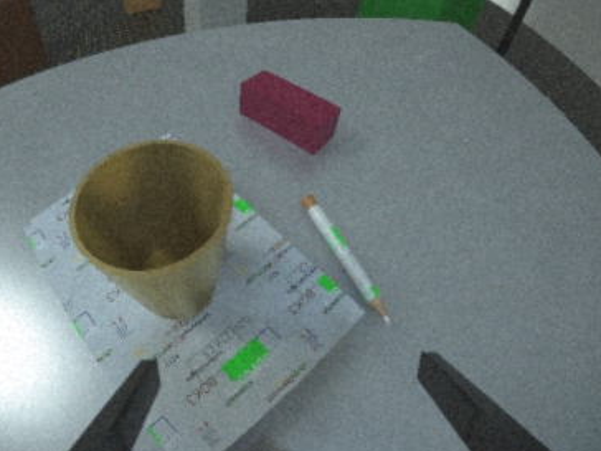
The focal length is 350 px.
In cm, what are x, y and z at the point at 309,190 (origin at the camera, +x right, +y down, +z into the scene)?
(0.8, -2.9, 29.4)

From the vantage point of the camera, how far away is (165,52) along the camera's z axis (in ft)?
1.28

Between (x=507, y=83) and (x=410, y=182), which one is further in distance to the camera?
(x=507, y=83)

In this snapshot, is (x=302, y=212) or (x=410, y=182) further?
(x=410, y=182)

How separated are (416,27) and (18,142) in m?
0.66

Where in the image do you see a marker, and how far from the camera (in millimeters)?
[344, 255], 252 millimeters

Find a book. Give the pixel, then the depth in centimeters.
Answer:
(212, 346), 19.0 centimeters

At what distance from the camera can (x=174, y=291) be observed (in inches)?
5.66

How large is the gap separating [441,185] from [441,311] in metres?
0.13

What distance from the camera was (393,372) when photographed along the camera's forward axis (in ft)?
0.72

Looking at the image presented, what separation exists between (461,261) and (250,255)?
7.10 inches

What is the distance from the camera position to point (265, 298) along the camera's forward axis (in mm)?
212

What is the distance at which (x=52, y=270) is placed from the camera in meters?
0.19

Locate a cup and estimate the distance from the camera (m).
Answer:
(156, 223), 0.196 m

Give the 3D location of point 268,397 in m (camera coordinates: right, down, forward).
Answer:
(-0.017, 0.096, 0.179)

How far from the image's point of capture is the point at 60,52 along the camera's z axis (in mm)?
1417

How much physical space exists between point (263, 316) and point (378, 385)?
0.301ft

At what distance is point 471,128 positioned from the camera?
1.302 ft

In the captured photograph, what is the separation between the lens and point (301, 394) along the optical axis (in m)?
0.20
